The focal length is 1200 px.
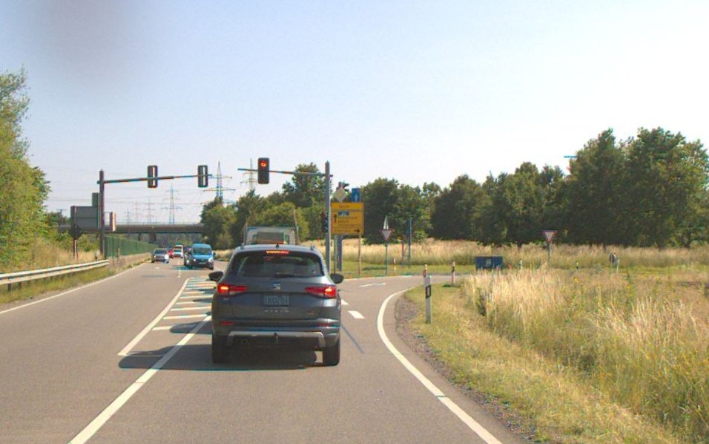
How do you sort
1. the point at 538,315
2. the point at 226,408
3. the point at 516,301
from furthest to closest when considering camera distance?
1. the point at 516,301
2. the point at 538,315
3. the point at 226,408

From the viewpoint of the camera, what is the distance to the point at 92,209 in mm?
70324

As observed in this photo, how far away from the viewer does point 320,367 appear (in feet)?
52.8

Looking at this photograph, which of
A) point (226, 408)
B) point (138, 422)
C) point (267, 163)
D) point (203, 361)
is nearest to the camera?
point (138, 422)

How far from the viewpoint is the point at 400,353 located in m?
18.6

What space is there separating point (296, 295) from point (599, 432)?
6280mm

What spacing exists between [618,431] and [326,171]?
57.9 meters

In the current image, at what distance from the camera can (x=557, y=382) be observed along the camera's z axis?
46.6 feet

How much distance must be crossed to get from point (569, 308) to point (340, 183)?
5668 cm

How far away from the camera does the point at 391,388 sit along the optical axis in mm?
13756

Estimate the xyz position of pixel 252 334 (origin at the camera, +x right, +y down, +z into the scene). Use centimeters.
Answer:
(-135, 142, 1572)

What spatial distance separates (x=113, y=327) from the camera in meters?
23.2

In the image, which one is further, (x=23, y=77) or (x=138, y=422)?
(x=23, y=77)

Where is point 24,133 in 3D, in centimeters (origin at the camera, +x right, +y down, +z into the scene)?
(-1274, -326, 4575)

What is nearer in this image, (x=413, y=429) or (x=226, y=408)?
(x=413, y=429)

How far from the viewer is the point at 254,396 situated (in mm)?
12585

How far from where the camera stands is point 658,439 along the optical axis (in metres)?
10.5

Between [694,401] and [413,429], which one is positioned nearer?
[413,429]

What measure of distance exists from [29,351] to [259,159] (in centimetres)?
4987

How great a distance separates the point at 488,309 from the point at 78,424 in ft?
64.1

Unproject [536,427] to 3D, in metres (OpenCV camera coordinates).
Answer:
(1.64, 1.76, 10.87)

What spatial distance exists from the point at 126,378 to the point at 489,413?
187 inches

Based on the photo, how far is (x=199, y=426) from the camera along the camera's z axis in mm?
10336
